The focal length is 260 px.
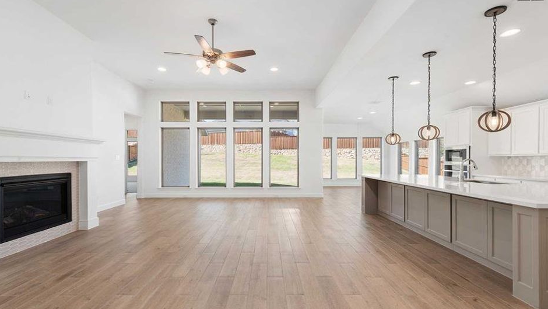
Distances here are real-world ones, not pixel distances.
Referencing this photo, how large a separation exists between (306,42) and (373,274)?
3950 millimetres

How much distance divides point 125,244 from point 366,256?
321cm

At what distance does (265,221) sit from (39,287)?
3.27 meters

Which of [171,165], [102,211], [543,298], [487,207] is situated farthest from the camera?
[171,165]

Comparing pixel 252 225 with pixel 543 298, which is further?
pixel 252 225

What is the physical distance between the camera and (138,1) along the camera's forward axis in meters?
3.58

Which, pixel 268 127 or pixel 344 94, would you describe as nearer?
pixel 344 94

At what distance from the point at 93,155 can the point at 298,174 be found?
17.8 feet

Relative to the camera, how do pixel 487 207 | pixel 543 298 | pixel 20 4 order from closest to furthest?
pixel 543 298
pixel 487 207
pixel 20 4

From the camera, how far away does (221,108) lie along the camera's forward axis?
8.29 metres

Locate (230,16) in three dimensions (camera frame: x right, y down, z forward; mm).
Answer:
(-660, -2062, 3946)

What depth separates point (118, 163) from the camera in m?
6.49

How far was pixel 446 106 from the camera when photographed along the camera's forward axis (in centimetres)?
723

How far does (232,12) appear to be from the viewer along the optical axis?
3.84 meters

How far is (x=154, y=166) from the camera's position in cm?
789

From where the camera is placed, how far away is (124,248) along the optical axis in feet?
11.0

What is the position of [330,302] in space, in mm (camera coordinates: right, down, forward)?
(461, 1210, 2099)

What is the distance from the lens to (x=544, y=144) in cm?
531

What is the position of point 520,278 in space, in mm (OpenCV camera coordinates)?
(2063, 1040, 2213)

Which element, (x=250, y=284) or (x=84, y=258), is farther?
(x=84, y=258)

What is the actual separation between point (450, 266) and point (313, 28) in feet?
12.5

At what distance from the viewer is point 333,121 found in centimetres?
1097

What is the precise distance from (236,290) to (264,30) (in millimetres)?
3902
